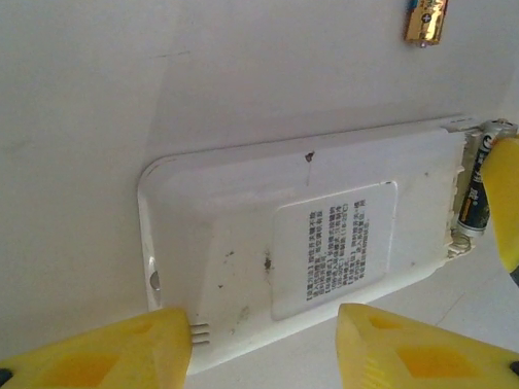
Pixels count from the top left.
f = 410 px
**Question:** Relative to the gripper, how far over to the left or right is the dark battery near (476, 189)? Use m. Roughly is fine.
**Answer:** right by 0.07

**Question:** how far is the dark battery near (476, 189) in front of gripper along the direction its pointing
Use m. Roughly is fine.
**Answer:** 0.05

